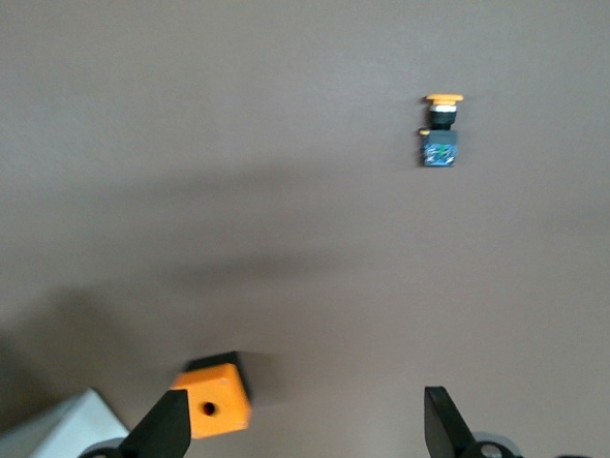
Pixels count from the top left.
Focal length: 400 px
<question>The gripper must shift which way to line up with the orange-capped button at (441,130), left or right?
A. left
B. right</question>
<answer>B</answer>
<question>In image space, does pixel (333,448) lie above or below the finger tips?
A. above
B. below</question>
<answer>B</answer>
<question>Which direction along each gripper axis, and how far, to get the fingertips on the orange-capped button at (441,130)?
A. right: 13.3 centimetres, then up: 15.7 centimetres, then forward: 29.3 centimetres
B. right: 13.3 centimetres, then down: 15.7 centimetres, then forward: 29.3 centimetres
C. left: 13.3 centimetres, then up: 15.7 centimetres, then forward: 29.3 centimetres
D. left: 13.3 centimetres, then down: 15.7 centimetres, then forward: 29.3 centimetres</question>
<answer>A</answer>
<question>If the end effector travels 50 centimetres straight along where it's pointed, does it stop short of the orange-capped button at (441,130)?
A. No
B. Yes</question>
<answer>A</answer>
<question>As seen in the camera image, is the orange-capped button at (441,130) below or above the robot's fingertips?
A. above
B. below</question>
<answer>A</answer>
